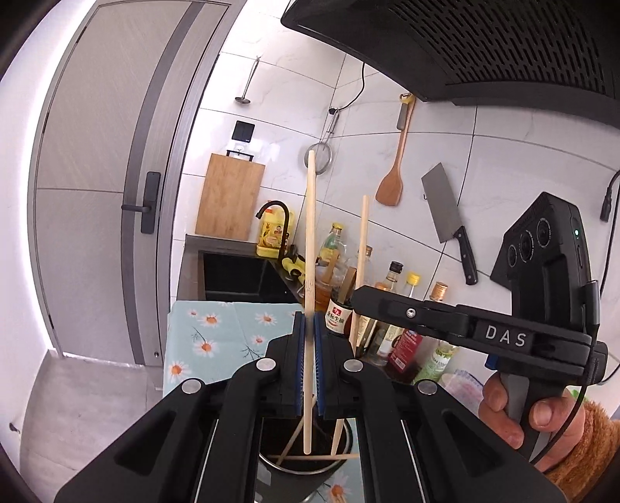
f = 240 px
> Give me the depth of the point at [405, 218].
607 mm
> am i right that the point at [198, 314] is further from camera than the point at [248, 245]
(Y/N)
N
> nearer the camera? the point at [413, 409] or the point at [467, 180]
the point at [413, 409]
> Give me the depth of the point at [221, 321].
560 mm
